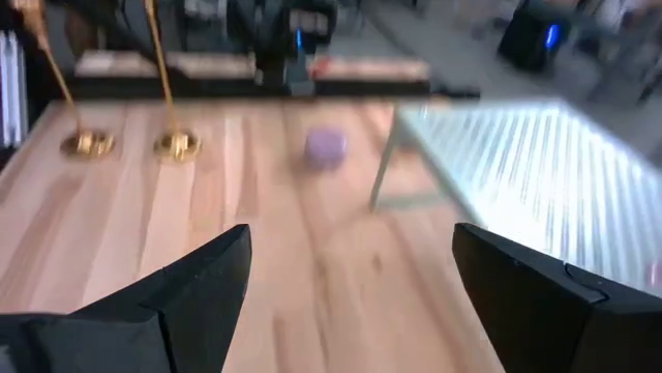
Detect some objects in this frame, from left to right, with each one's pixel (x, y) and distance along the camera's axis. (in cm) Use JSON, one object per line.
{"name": "gold metal stand", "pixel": [84, 143], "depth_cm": 46.7}
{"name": "gold metal stand", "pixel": [176, 144], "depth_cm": 48.9}
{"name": "white metal wire rack", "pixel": [542, 176], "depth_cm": 30.2}

